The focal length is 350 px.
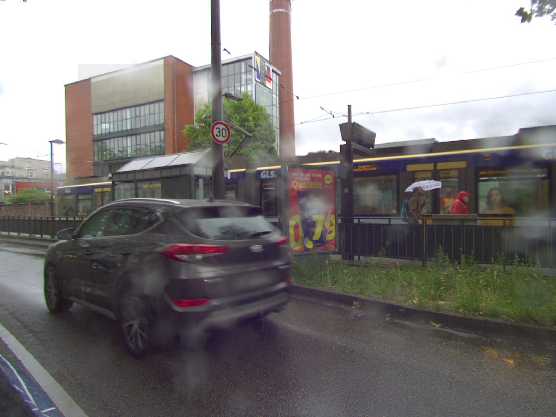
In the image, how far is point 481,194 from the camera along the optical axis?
344 inches

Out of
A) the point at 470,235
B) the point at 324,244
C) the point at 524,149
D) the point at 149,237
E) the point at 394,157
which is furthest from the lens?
the point at 394,157

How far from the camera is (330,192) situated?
7540mm

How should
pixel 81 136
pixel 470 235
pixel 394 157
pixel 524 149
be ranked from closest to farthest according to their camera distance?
1. pixel 470 235
2. pixel 524 149
3. pixel 394 157
4. pixel 81 136

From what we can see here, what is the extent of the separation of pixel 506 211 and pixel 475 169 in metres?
1.27

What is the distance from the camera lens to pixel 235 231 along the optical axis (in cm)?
290

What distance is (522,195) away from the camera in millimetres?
8212

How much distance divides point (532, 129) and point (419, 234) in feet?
14.4

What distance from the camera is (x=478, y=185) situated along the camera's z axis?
344 inches

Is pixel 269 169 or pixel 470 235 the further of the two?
pixel 269 169

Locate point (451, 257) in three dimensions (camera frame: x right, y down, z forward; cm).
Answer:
(344, 95, 670)

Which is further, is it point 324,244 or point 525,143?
point 525,143

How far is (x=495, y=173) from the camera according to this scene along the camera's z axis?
1047 centimetres

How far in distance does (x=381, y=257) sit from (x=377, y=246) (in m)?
0.25

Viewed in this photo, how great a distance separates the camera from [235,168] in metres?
13.3

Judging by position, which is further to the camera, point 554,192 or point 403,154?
point 403,154

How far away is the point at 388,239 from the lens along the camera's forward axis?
24.4 ft

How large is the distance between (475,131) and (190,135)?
28.4 metres

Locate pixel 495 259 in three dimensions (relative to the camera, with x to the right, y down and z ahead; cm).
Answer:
(409, 93, 634)

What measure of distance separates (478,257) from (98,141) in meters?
47.0

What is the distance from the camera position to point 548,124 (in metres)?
8.17

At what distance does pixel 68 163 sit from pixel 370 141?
48980 mm

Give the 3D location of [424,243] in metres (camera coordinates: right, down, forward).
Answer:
(3.03, 0.70, 7.01)
